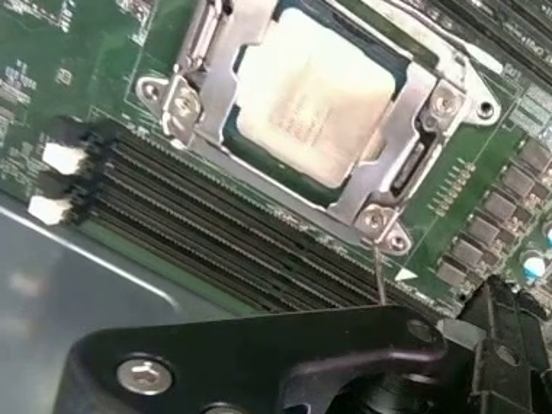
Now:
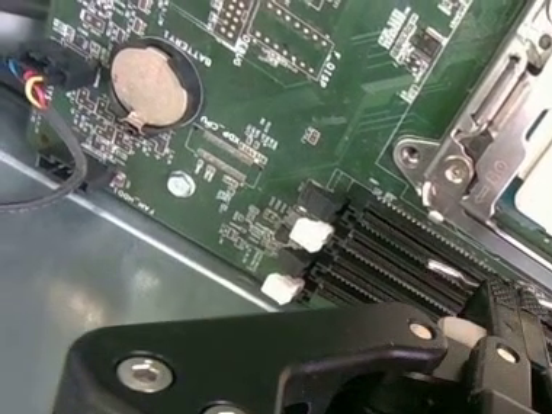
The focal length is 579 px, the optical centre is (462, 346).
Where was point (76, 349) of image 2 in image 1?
on the gripper
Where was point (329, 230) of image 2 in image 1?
[80, 155]
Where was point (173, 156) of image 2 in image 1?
out of view
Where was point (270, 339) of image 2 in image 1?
on the gripper
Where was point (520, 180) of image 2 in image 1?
[238, 108]
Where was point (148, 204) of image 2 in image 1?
out of view
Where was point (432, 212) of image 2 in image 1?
[174, 141]
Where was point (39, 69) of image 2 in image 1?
out of view
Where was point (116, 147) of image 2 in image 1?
out of view
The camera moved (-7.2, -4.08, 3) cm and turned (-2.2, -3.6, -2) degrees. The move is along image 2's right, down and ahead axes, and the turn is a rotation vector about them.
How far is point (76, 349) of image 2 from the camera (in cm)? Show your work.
Same point in image 1: it moves with the camera, so can't triangulate
Estimated depth ≈ 6.8 cm
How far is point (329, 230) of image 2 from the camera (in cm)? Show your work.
Same point in image 1: (80, 155)
Lens distortion: too large to triangulate
Estimated depth ≈ 15.6 cm
